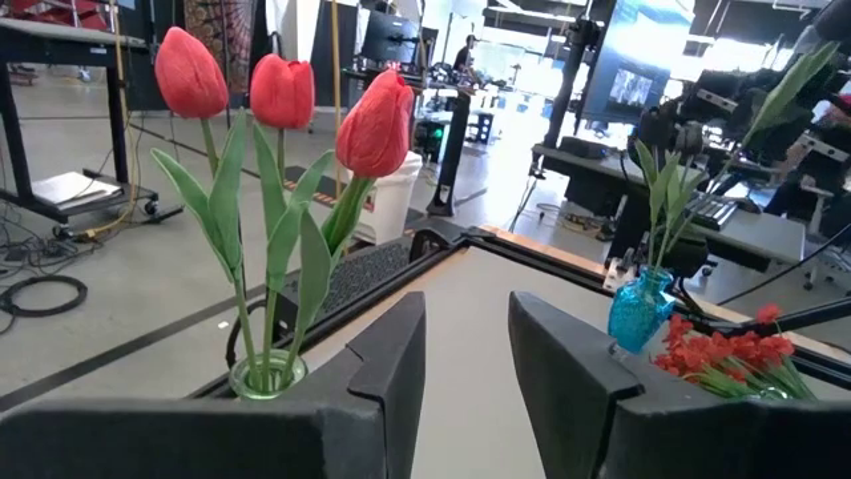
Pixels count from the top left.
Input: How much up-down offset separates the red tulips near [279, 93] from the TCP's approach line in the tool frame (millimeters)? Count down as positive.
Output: -52
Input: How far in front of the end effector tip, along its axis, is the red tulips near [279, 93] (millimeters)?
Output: 187
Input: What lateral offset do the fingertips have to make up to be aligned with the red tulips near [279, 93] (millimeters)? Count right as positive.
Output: -104
